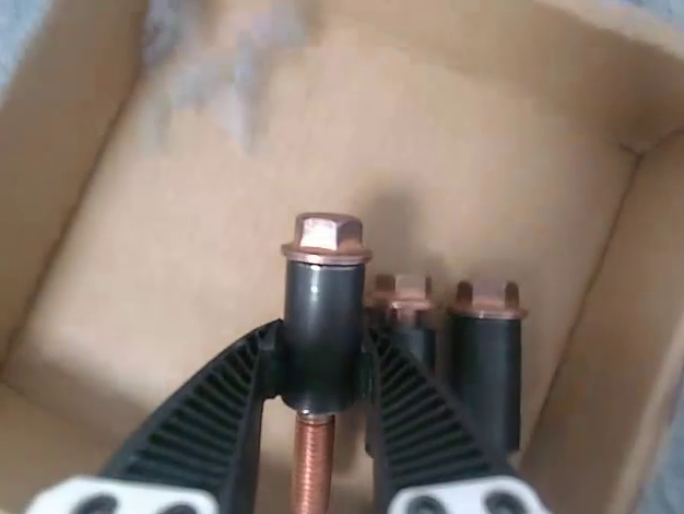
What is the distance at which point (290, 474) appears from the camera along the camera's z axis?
0.532ft

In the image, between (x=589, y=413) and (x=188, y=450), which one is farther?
(x=589, y=413)

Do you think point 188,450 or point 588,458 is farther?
point 588,458

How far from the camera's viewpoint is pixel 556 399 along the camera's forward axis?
156 mm

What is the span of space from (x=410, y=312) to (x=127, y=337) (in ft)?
0.322

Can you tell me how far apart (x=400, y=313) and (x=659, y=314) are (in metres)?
0.068

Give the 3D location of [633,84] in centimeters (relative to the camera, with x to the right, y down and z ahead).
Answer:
(8.8, -5.2, 14.8)

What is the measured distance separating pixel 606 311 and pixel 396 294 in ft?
0.214

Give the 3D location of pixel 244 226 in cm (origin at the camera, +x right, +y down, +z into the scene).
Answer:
(-3.5, -1.1, 17.5)

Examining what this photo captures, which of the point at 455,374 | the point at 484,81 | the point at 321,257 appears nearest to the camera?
the point at 321,257

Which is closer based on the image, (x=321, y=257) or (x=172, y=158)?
(x=321, y=257)

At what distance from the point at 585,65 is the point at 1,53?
214 millimetres

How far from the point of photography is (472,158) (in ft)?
0.566

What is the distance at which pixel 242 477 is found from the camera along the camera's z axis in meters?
0.087

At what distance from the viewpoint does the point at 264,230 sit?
174mm

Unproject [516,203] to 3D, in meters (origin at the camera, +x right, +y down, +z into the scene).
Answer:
(0.060, -0.018, 0.169)

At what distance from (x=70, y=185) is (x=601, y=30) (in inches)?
6.85

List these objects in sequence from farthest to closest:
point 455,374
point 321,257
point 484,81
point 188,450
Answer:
1. point 484,81
2. point 455,374
3. point 321,257
4. point 188,450

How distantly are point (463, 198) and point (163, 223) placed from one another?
0.348ft

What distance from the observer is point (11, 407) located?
161 millimetres

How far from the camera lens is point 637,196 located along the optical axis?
162 millimetres

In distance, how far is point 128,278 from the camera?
0.175 metres

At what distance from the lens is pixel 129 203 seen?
0.177 metres
